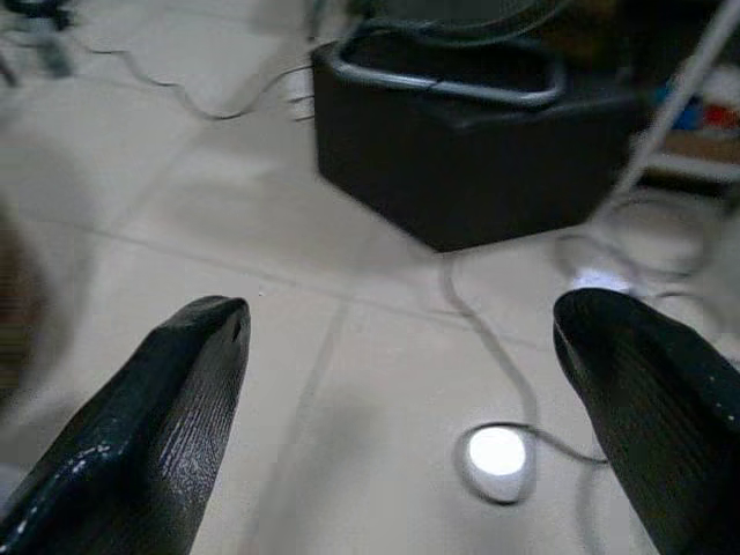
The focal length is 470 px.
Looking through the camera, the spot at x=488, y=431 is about 30.2 inches away.
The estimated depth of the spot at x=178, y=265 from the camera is 38.1 inches.
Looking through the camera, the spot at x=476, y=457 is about 29.2 inches away.
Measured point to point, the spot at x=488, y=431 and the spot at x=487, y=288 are 11.6 inches apart.
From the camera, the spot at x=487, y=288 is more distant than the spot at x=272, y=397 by 5.9 inches.
